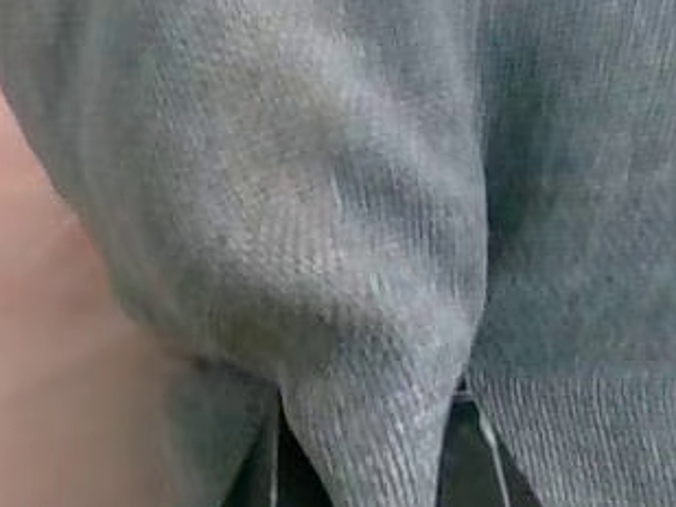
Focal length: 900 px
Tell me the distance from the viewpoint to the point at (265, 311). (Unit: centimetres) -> 7.7 centimetres
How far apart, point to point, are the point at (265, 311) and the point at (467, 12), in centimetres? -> 3.9 centimetres
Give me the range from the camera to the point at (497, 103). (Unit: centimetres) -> 9.5 centimetres
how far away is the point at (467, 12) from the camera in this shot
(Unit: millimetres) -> 92 millimetres
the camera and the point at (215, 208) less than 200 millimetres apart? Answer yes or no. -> yes
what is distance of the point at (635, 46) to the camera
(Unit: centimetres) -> 9.2 centimetres
